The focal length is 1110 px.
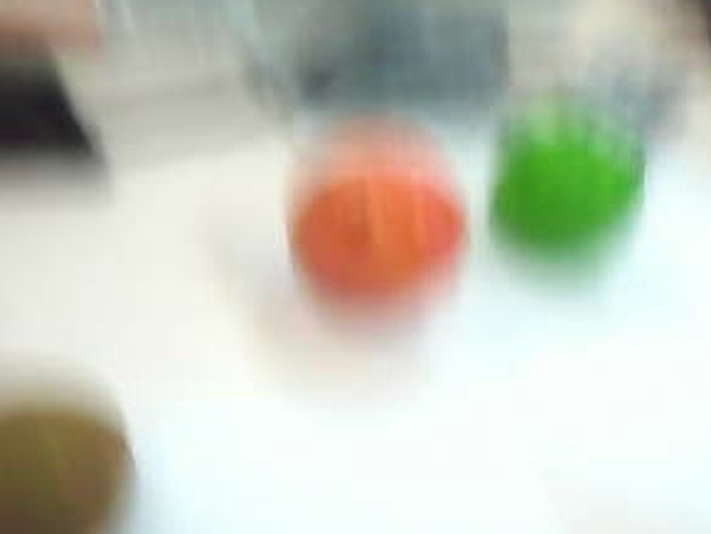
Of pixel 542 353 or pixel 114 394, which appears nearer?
pixel 114 394

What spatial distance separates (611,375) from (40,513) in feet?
0.978

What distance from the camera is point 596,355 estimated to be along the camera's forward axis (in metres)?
0.542

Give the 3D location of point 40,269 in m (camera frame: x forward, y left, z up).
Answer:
(0.485, 0.130, -0.001)

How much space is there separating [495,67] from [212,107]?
17.0 cm

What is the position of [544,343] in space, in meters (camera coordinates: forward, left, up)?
(0.538, -0.092, -0.037)

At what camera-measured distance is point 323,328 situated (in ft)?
1.650

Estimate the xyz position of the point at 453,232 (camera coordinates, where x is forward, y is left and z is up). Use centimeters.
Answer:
(49.1, -4.3, 1.5)

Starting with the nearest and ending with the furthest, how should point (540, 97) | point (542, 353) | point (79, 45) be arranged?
point (542, 353) < point (79, 45) < point (540, 97)

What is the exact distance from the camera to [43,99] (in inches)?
23.05

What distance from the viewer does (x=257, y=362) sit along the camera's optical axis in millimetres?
471

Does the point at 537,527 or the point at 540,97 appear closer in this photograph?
the point at 537,527

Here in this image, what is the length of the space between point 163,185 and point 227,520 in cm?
21.9

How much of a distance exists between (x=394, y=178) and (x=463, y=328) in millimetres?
89

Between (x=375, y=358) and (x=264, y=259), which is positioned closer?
(x=375, y=358)

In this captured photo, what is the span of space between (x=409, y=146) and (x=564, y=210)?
0.510ft

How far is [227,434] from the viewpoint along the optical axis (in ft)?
1.413

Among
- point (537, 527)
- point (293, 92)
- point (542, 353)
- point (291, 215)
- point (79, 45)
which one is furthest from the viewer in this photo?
point (293, 92)

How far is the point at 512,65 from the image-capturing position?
79.9 cm

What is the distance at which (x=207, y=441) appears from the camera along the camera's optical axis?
424 millimetres

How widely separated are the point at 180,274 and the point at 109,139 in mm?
113

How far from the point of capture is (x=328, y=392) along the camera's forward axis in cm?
46.6

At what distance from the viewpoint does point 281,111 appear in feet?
2.164
